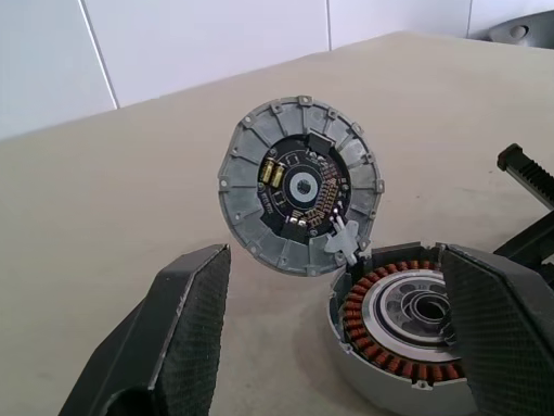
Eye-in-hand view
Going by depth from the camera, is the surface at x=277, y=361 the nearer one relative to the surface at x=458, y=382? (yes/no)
no

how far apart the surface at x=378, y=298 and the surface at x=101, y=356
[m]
0.138

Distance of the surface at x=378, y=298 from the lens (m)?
0.182

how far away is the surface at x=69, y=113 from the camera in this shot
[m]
0.551

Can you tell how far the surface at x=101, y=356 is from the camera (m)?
0.064

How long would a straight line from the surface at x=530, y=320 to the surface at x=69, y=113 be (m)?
0.591

